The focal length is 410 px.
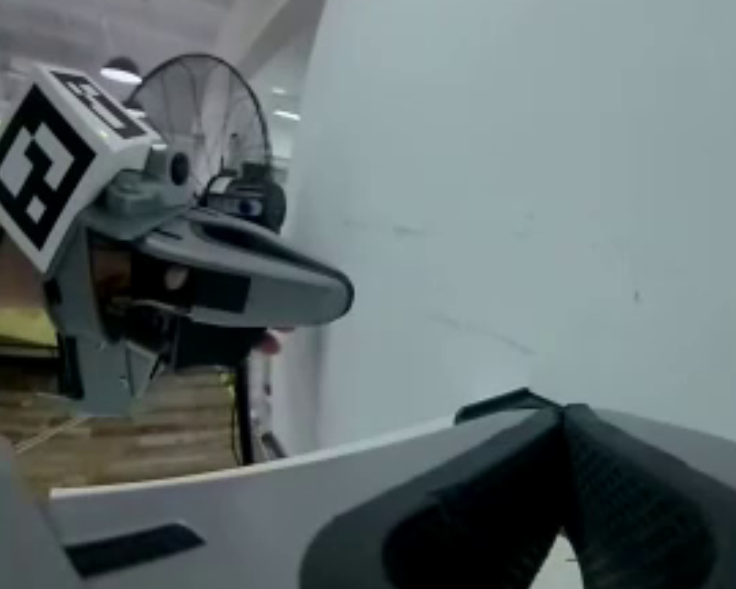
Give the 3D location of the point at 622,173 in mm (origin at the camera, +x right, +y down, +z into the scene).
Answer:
(329, -156, 456)

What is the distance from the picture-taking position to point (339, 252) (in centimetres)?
130.5

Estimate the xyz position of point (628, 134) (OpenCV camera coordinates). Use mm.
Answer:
(336, -210, 443)

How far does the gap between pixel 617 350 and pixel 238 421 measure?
1.25 meters

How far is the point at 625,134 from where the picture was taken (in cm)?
44.7

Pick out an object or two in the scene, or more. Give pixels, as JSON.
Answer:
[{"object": "fan", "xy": [205, 104]}]

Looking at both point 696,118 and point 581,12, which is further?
point 581,12

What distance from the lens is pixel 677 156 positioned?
1.252ft

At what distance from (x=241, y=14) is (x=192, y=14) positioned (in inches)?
42.69

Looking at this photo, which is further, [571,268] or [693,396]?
[571,268]

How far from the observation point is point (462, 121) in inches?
30.49

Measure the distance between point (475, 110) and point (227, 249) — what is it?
2.178ft

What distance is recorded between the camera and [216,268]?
0.698 feet

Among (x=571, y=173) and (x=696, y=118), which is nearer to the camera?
(x=696, y=118)

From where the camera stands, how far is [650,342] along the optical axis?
0.44 metres

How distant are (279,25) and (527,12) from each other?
2.45 m

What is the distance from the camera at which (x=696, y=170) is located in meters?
0.36

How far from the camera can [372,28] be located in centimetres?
120.5
